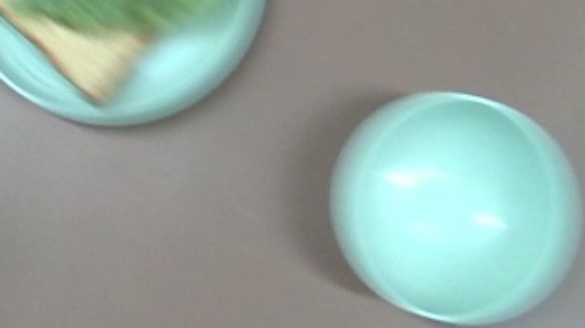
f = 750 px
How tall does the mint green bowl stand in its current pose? 1.9 inches
